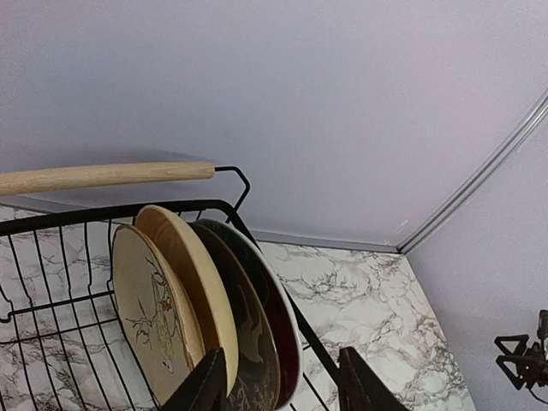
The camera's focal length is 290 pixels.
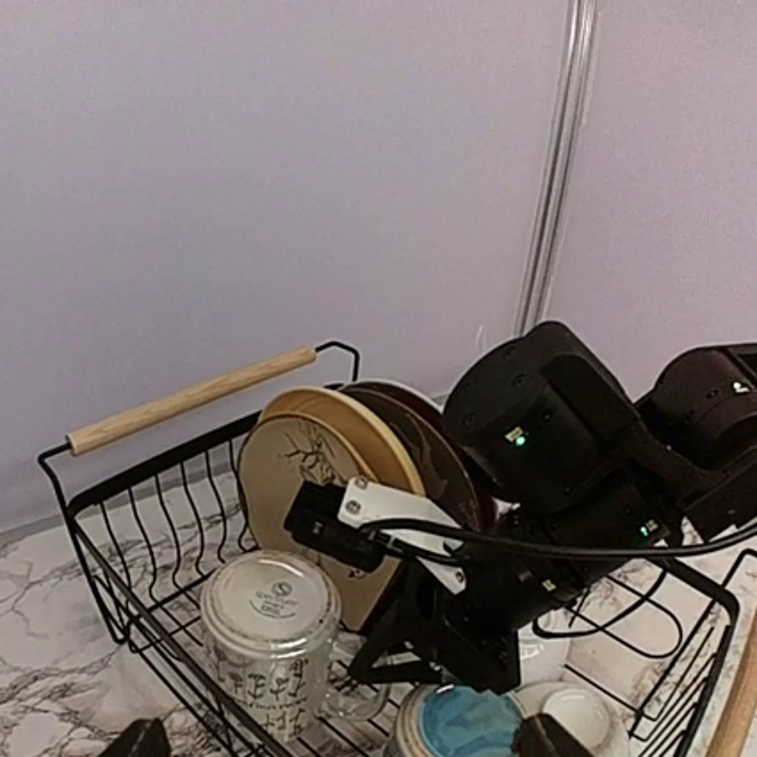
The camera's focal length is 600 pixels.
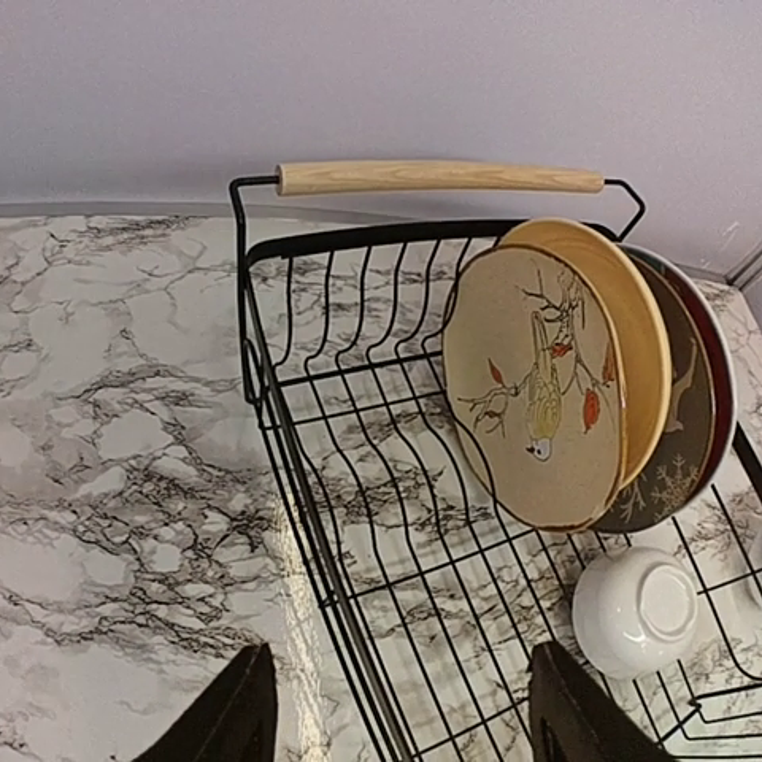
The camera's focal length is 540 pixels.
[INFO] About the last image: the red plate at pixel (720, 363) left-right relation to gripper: right
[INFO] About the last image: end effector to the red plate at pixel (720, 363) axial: 8.1 inches
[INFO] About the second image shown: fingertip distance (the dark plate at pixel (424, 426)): 14.6 inches
